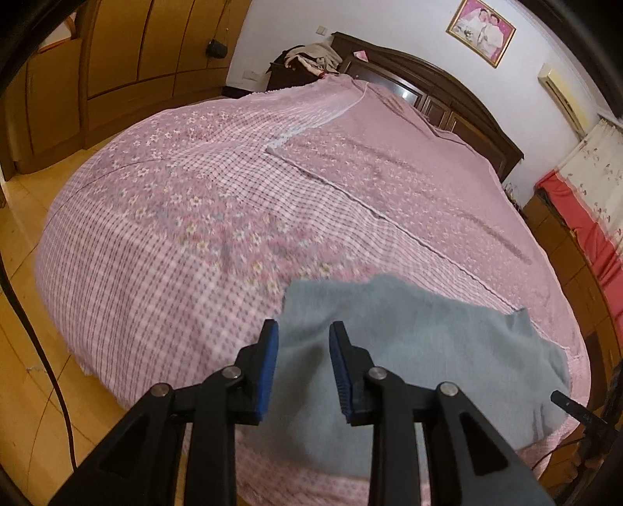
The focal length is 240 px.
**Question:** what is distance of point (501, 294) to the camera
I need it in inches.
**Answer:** approx. 11.4 in

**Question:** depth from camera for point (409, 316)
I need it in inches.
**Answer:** approx. 7.6 in

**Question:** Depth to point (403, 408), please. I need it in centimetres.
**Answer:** approx. 5.9 cm

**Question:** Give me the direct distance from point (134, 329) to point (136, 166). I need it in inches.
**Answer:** approx. 6.2 in

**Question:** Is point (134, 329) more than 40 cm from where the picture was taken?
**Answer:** no

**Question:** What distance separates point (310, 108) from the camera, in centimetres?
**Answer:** approx. 53.0 cm

